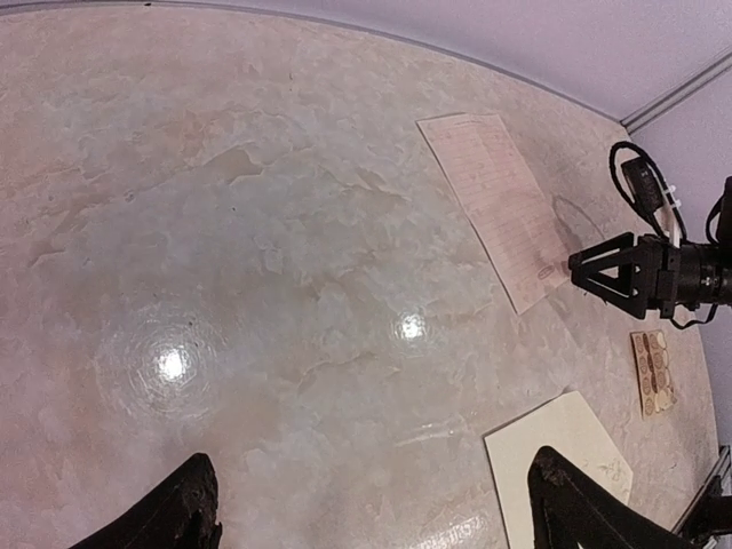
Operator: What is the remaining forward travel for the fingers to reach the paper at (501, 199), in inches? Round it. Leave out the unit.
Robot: 13
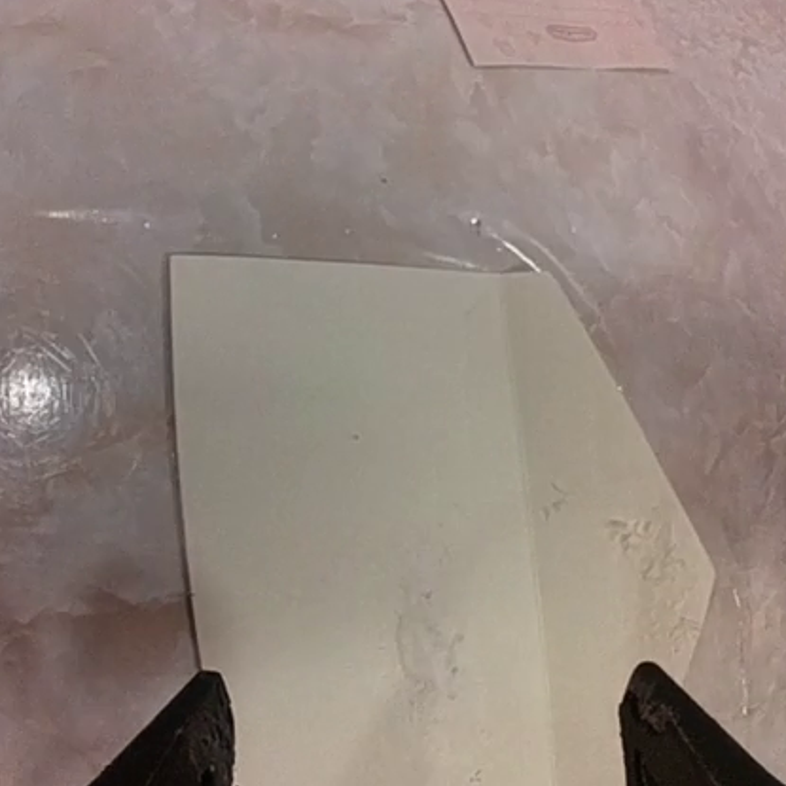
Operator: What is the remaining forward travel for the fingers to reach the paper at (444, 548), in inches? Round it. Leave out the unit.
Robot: 4
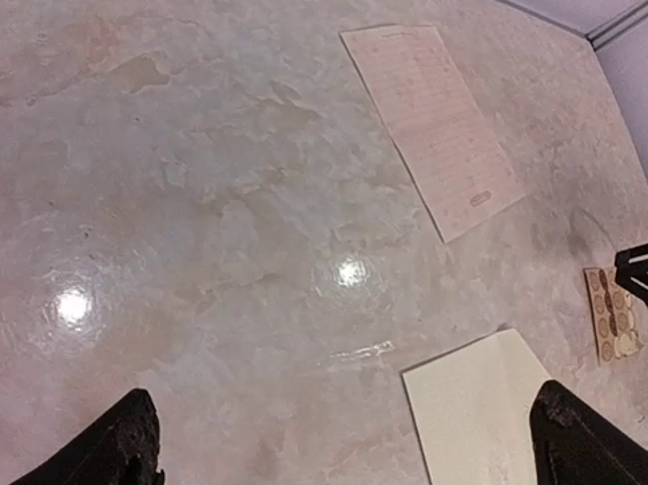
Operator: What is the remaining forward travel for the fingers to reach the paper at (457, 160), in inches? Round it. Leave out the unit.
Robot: 13
